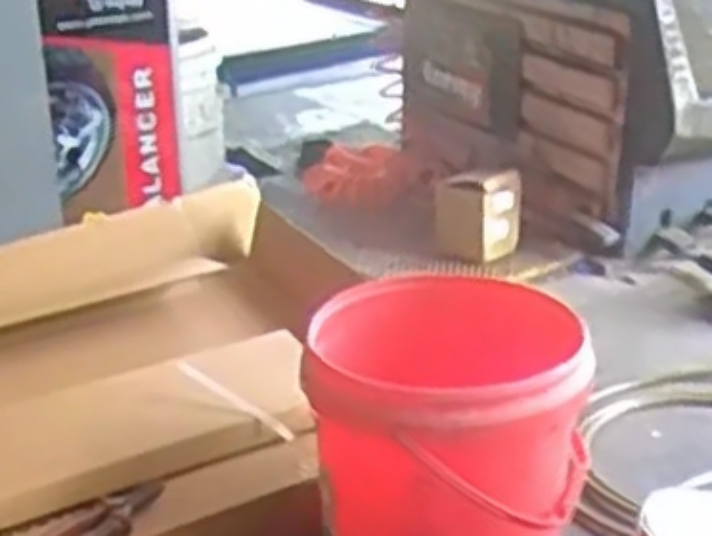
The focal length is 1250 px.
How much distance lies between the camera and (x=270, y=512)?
129.6cm

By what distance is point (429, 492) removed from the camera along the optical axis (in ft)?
3.650

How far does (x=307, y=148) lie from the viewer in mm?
2580

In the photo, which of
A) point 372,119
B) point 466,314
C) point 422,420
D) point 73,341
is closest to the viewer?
point 422,420

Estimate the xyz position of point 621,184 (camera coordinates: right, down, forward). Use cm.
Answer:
(45.0, -13.9, 217.5)

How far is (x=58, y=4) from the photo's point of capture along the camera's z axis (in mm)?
1489

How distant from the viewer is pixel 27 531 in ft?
3.878

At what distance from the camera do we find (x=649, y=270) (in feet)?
7.281

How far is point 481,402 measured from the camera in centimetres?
112.8

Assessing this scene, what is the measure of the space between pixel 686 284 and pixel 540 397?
1105 mm

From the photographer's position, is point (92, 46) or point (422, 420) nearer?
point (422, 420)

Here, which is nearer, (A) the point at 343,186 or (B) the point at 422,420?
(B) the point at 422,420

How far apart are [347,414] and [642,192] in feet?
3.867

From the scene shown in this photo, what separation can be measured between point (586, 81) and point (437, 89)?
422mm

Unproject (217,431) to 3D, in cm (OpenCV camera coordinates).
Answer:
(-15.1, 17.8, 135.3)

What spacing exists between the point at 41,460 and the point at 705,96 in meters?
1.286

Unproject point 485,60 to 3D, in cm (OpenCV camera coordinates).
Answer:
(23.4, -37.4, 233.9)

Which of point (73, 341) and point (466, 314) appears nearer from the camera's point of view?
point (466, 314)

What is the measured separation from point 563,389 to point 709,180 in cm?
117.4

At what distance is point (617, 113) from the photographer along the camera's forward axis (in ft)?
6.909

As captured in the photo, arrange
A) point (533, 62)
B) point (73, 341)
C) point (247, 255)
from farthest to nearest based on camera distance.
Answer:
point (533, 62) > point (247, 255) > point (73, 341)

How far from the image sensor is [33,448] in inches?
49.20

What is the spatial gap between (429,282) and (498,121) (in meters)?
1.094
